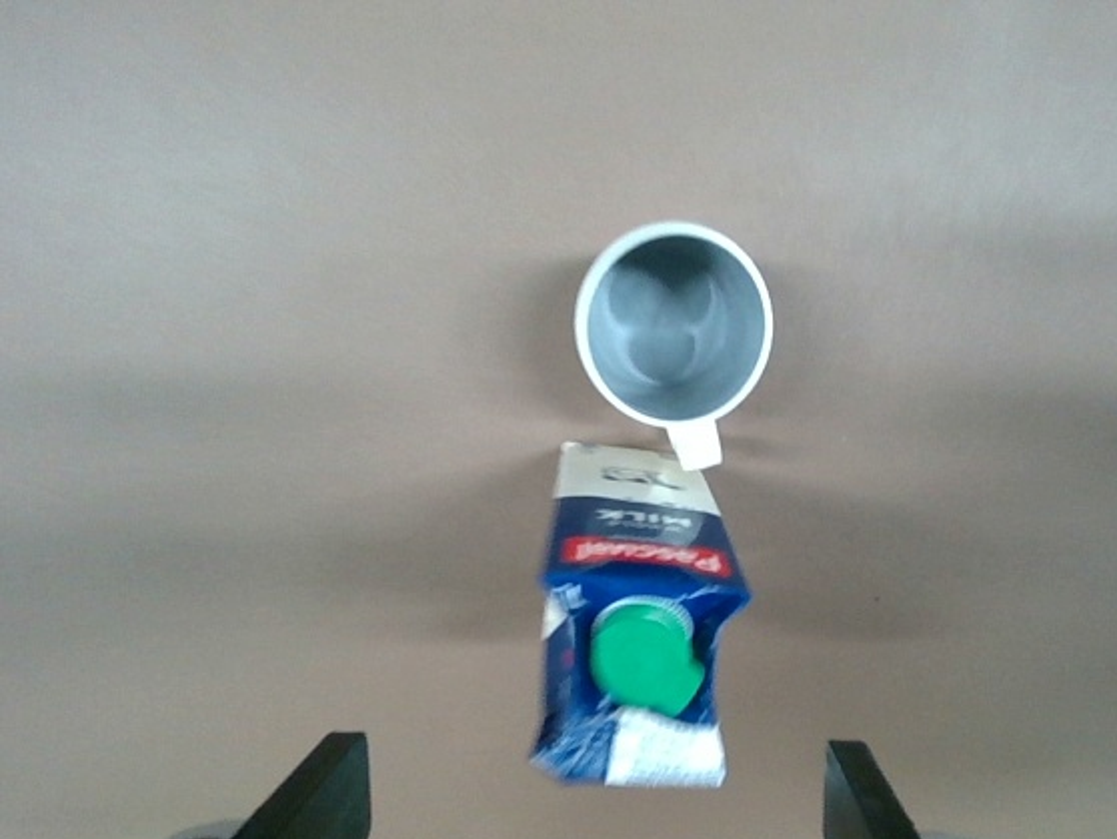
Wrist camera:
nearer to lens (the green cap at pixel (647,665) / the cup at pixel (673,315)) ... The green cap
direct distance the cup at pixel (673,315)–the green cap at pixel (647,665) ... 211 mm
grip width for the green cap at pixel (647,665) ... 33 mm
